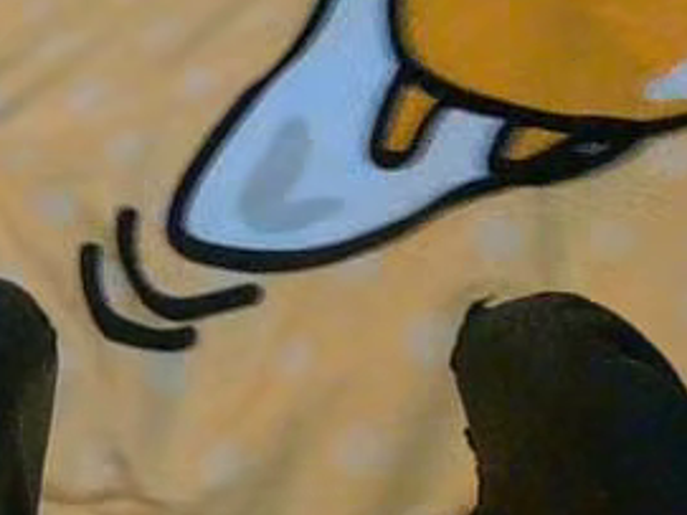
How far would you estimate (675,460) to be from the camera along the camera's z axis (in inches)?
2.99

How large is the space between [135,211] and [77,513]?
0.075 meters

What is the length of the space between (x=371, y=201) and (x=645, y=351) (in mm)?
156

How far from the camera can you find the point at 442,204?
0.245m

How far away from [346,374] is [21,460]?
0.485ft

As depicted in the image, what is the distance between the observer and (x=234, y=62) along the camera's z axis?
0.275m

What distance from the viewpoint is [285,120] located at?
0.861 ft

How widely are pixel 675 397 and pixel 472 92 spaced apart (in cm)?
18.6

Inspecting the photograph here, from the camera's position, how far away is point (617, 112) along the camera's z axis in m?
0.256

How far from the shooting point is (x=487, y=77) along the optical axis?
26.5 cm

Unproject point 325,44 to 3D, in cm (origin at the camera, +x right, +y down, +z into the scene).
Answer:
(-0.5, -5.7, 27.6)

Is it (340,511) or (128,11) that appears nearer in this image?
(340,511)

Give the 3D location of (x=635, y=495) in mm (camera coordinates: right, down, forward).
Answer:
(20, 16, 75)

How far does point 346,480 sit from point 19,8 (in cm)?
17.5

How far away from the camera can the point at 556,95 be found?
0.261 m

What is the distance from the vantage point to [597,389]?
0.085 m

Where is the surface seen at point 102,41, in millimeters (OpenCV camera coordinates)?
(-69, -61, 285)

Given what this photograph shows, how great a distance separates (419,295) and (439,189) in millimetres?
29

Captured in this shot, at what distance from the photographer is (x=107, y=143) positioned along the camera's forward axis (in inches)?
10.33

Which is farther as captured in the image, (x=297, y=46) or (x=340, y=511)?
(x=297, y=46)
